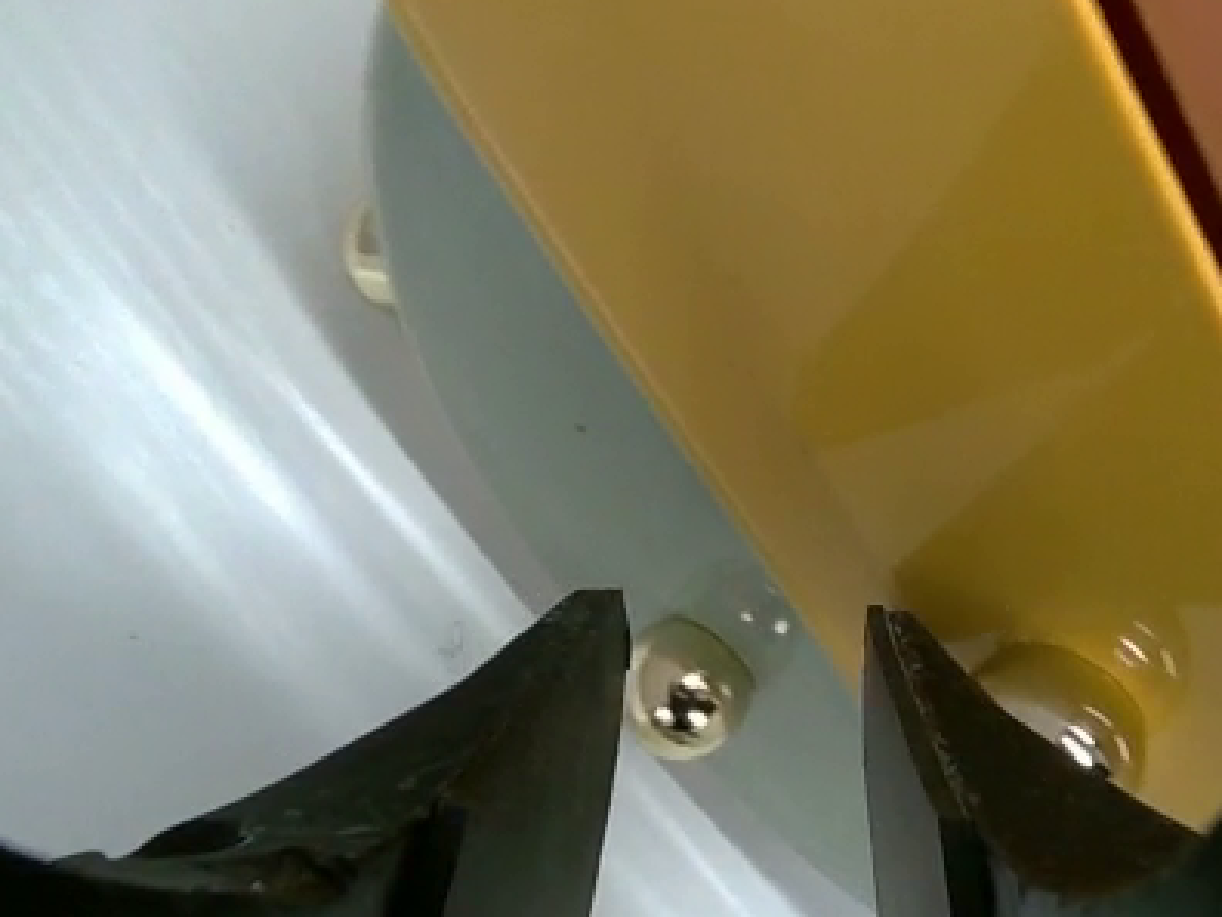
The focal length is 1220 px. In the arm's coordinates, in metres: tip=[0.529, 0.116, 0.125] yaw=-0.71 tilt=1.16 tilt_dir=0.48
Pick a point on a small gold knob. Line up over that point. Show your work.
Small gold knob: at (686, 693)
Where the gripper would land: (396, 639)
Gap right in the picture ≈ 0.021 m
Gap up in the picture ≈ -0.009 m
Picture right, in the arm's axes = (cos(yaw), sin(yaw)) = (cos(-0.71), sin(-0.71)) = (0.758, -0.652)
Picture up, in the arm's axes = (-sin(yaw), cos(yaw)) = (0.652, 0.758)
Move = gap right × picture right + gap up × picture up = 0.021 × (0.758, -0.652) + (-0.009) × (0.652, 0.758) = (0.010, -0.021) m
Target = tip + move = (0.529, 0.116) + (0.010, -0.021) = (0.539, 0.095) m
Distance to move = √(0.010² + (-0.021)²) = 0.023 m
Lined up before moving (within 0.02 m)? 0.023 ≥ 0.02, so no
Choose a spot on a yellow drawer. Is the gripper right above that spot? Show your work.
Yellow drawer: at (816, 208)
Where the gripper would land: (396, 639)
Gap right in the picture ≈ -0.019 m (as if seen from straight overhead; perspective puts the point's pixel right of the landing spot)
Gap up in the picture ≈ 0.039 m
Picture right, in the arm's axes = (cos(yaw), sin(yaw)) = (cos(-0.71), sin(-0.71)) = (0.758, -0.652)
Picture up, in the arm's axes = (-sin(yaw), cos(yaw)) = (0.652, 0.758)
Move = gap right × picture right + gap up × picture up = -0.019 × (0.758, -0.652) + 0.039 × (0.652, 0.758) = (0.011, 0.042) m
Target = tip + move = (0.529, 0.116) + (0.011, 0.042) = (0.540, 0.158) m
Distance to move = √(0.011² + 0.042²) = 0.043 m
Lined up (within 0.02 m)? 0.043 ≥ 0.02, so no
